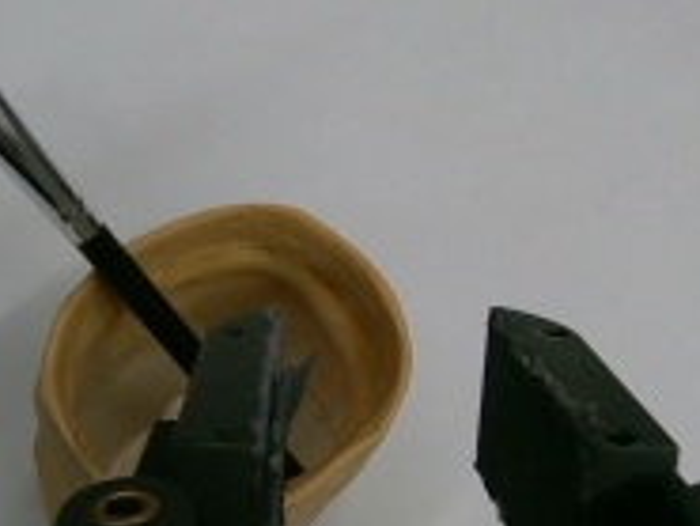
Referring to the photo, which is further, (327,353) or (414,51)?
(414,51)

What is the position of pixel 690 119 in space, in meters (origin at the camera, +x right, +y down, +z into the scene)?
(0.134, -0.056, 0.333)

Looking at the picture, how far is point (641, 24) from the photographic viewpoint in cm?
35.2

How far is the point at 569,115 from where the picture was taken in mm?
320

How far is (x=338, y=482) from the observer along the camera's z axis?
16.2 cm

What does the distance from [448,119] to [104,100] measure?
122mm

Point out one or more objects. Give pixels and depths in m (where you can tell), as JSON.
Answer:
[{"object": "brush", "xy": [20, 157]}, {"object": "cup", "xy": [331, 304], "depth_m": 0.192}]

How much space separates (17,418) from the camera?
0.223m

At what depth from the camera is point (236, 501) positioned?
75 millimetres

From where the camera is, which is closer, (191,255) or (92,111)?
(191,255)

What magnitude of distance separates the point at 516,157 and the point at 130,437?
172 mm

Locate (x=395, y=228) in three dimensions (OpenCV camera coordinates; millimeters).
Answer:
(15, -11, 279)

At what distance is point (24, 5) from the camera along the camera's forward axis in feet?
0.949

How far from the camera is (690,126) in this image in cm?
33.1

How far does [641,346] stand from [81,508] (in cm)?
24.5

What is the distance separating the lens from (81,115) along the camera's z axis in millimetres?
274

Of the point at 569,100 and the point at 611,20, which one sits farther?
the point at 611,20

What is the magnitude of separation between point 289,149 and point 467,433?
4.45 inches
